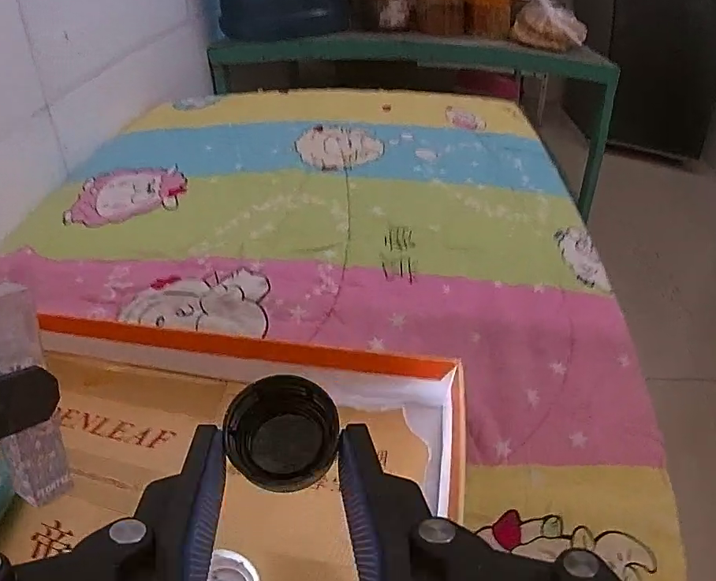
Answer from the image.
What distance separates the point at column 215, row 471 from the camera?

10.3 centimeters

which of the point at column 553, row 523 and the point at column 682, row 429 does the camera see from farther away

the point at column 682, row 429

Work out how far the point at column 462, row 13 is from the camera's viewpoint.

84.9 centimeters

